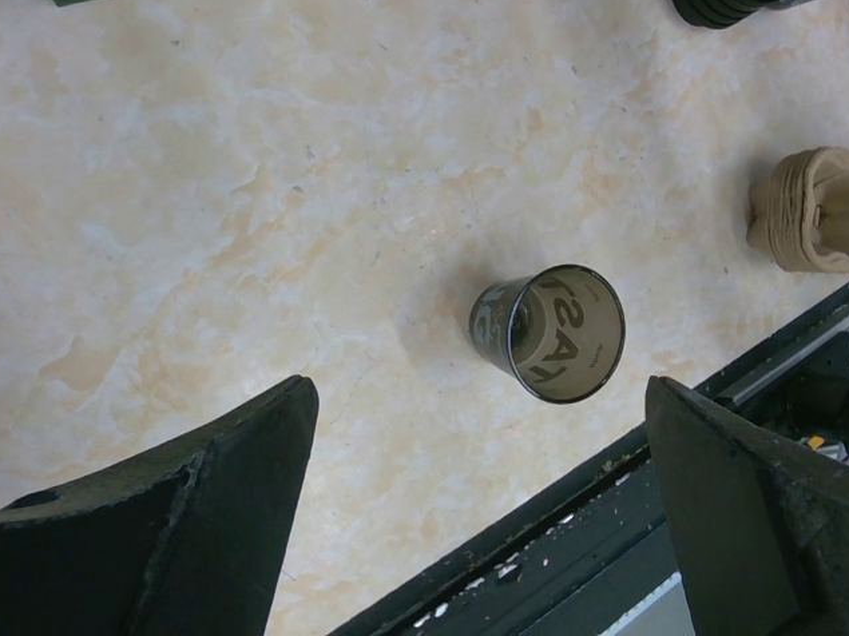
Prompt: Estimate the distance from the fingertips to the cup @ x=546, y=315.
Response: Approximately 11.8 inches.

